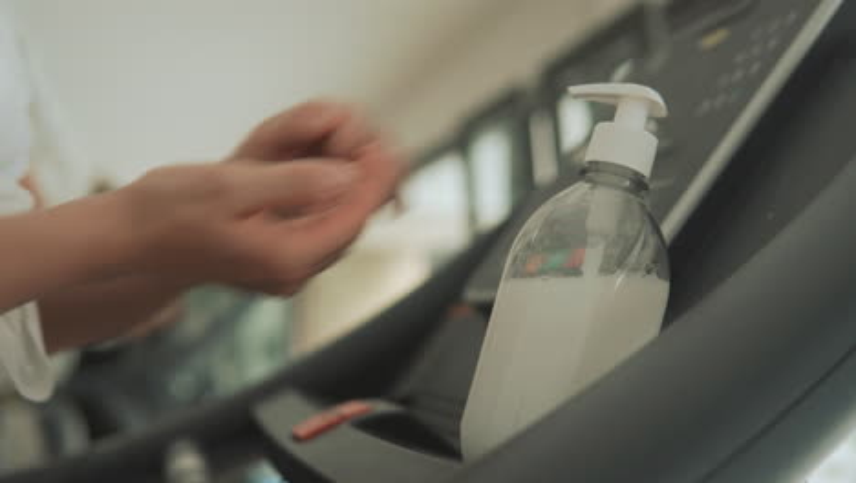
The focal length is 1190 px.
**Question:** Report the depth value at the pump nozzle. Answer in mm.
**Answer:** 553 millimeters

**Question:** How long is the hand sanitizer bottle at (575, 282) at its longest point (mm)?
**Answer:** 186 millimeters

**Question:** Would the pump nozzle make it through a 85 millimeters-wide passage? Answer yes or no.
**Answer:** Yes

**Question:** Find the depth of the hand sanitizer bottle at (575, 282). Answer in mm.
**Answer:** 530 millimeters

**Question:** I need the width of the hand sanitizer bottle at (575, 282). Answer in mm.
**Answer:** 73 millimeters

